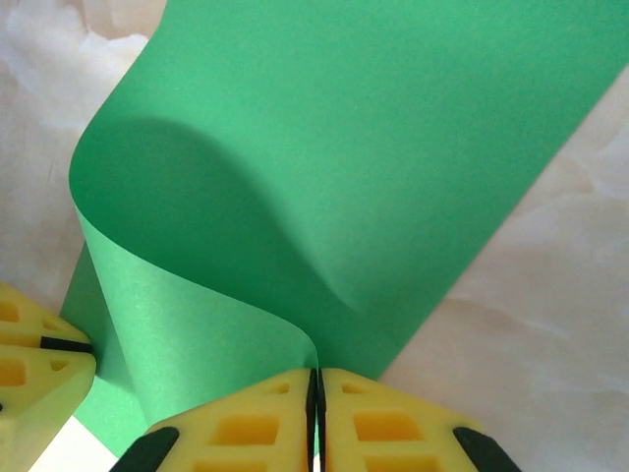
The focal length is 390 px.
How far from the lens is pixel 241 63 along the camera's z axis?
0.303ft

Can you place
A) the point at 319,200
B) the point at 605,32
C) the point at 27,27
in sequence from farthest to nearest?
the point at 27,27, the point at 319,200, the point at 605,32

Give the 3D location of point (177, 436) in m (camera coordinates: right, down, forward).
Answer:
(-0.022, 0.031, 0.061)

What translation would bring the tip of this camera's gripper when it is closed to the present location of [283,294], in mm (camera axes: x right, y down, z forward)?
(-9, -21, 6)

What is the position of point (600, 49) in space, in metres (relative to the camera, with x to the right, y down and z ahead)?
(0.051, -0.034, 0.068)

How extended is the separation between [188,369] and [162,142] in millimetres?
62

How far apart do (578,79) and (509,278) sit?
0.130ft

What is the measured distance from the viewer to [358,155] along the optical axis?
8.7 centimetres

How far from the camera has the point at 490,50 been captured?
0.242ft

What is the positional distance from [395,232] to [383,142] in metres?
0.020

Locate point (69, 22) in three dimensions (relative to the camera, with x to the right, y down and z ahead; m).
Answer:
(-0.070, -0.062, 0.108)

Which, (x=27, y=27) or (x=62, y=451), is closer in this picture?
(x=27, y=27)

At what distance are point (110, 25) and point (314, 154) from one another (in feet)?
0.225

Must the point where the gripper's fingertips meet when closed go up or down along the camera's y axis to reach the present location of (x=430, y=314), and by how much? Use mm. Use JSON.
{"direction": "up", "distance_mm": 19}

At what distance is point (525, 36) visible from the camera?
0.234 ft

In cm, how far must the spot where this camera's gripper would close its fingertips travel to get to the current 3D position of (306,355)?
0.8

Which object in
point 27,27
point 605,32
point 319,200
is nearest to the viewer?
point 605,32

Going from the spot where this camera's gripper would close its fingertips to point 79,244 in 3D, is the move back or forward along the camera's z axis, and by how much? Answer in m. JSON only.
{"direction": "forward", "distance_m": 0.030}

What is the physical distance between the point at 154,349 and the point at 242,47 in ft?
0.268

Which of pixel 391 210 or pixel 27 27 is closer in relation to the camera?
pixel 391 210

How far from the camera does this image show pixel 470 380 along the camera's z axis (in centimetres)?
8.7

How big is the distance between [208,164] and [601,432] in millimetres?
107

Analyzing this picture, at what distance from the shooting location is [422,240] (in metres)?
0.085

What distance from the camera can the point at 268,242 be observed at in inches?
3.87

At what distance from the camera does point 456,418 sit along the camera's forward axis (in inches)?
2.59

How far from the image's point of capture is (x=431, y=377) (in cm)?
9.0

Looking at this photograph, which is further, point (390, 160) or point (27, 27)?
point (27, 27)
